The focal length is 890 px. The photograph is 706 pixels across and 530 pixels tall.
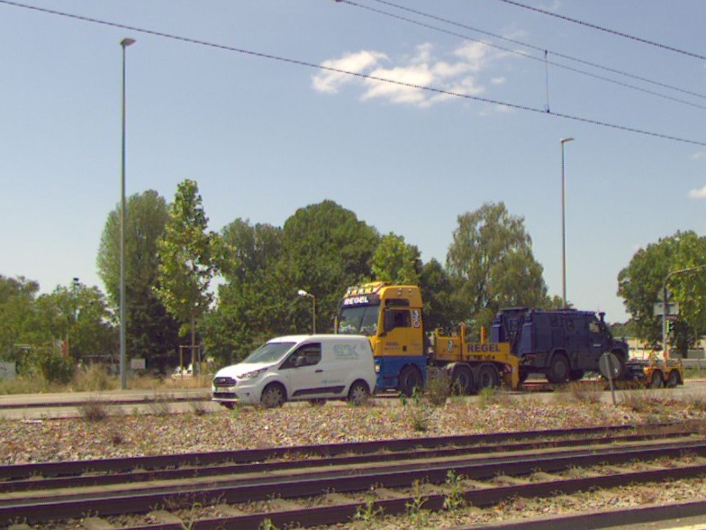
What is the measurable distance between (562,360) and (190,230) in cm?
1565

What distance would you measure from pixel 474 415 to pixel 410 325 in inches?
519

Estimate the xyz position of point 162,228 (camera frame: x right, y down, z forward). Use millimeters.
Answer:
(-7763, -1385, 35924)

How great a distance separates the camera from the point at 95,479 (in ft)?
32.0

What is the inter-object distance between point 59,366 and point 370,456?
857 inches

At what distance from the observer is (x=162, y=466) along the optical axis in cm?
1172

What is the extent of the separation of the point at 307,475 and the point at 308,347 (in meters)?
11.2

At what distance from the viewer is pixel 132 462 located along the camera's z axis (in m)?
11.5

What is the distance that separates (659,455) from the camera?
12.6m

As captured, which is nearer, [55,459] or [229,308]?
[55,459]

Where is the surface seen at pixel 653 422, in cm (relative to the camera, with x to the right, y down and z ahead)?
(562, 285, 1672)

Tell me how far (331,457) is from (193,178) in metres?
25.8

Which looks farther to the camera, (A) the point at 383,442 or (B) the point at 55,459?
(A) the point at 383,442

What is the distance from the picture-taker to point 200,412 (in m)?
16.2

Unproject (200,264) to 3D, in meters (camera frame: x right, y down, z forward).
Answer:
(-6.11, 0.02, 35.33)

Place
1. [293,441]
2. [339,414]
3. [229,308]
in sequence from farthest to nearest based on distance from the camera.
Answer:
[229,308] → [339,414] → [293,441]

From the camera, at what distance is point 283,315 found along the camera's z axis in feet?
221

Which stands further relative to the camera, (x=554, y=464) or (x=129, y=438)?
(x=129, y=438)

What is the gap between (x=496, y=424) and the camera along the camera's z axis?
16.9 metres

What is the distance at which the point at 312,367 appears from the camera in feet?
70.5

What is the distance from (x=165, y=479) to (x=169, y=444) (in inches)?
149

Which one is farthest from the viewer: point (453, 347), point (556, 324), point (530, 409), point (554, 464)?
point (556, 324)

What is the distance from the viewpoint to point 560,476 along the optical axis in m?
9.70
